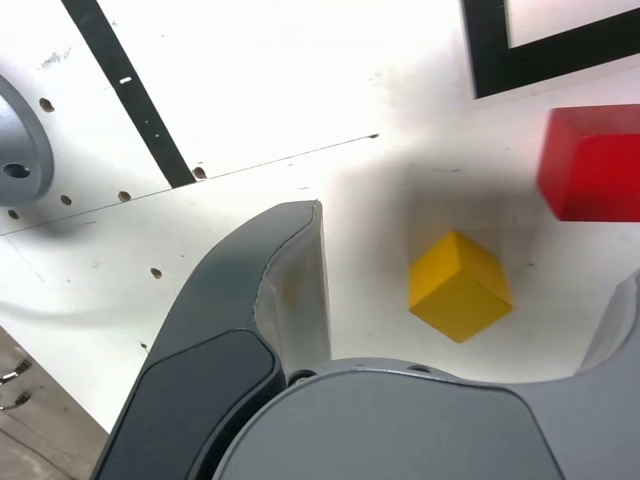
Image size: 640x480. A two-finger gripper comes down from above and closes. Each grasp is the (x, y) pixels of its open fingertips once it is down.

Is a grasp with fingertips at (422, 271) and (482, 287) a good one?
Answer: No

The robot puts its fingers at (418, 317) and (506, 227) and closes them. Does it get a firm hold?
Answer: Yes

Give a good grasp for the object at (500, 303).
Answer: [[386, 263], [519, 296]]

